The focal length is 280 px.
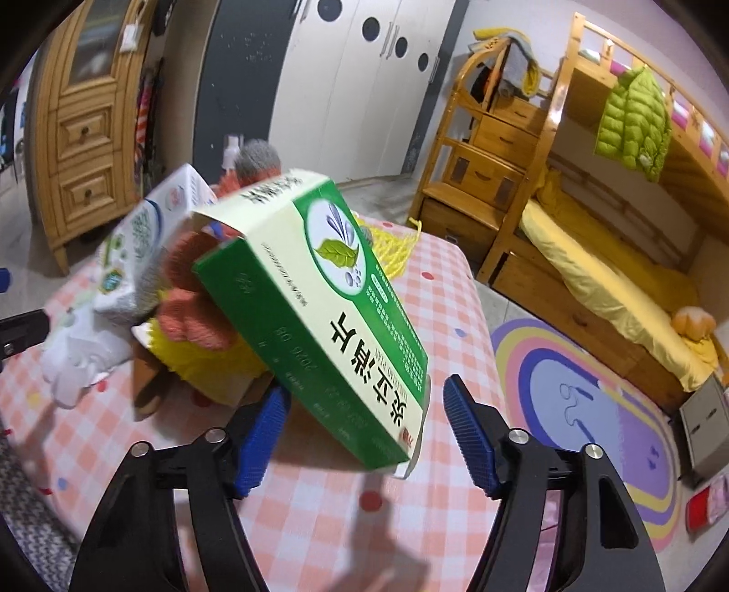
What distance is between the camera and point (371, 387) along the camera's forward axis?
116 millimetres

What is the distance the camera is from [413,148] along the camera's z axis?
2.234m

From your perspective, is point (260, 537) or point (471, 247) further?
point (471, 247)

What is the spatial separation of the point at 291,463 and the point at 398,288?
0.649 feet

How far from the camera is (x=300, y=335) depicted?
92 mm

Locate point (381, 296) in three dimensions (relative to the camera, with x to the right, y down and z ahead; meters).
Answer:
(0.007, -0.007, 0.149)

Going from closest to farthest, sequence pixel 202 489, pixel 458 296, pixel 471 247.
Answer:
pixel 202 489, pixel 458 296, pixel 471 247

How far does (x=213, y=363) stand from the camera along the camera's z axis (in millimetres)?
132

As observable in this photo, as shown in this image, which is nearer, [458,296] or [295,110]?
[458,296]

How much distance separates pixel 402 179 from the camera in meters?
2.451

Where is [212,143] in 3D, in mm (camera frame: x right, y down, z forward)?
(-608, -649, 829)

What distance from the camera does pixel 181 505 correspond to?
94 mm

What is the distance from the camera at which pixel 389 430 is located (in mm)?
121

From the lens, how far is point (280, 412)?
0.325 feet

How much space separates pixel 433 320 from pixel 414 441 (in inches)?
5.41

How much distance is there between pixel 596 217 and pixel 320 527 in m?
2.790

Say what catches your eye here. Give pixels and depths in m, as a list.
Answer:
- green box [319,319]: 0.097 m

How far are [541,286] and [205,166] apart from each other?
4.991 feet
